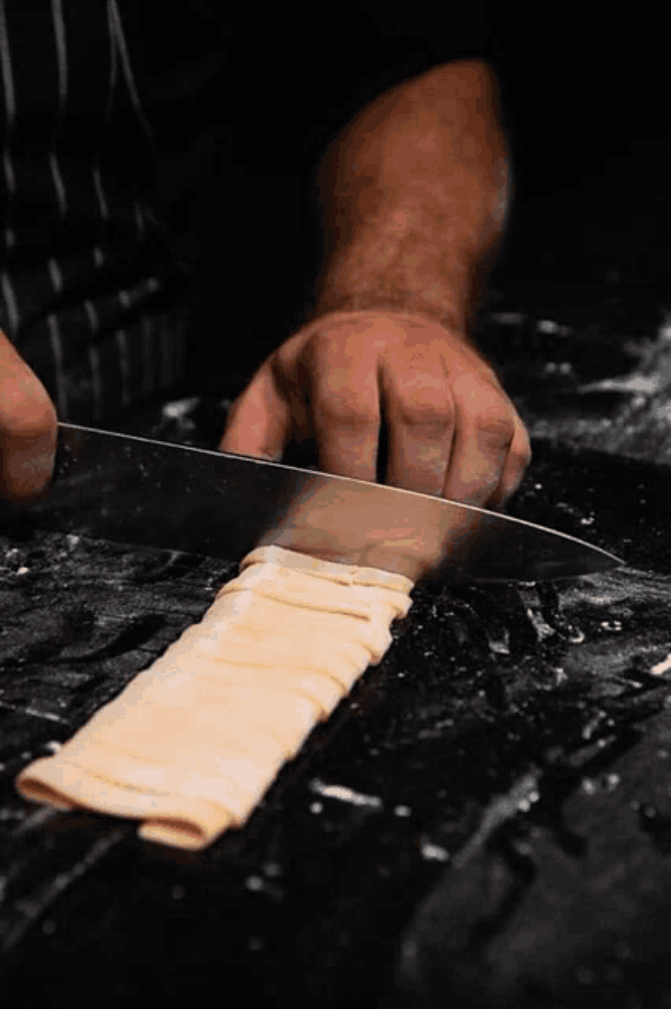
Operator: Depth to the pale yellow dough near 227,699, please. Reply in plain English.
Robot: Its depth is about 21.8 inches.
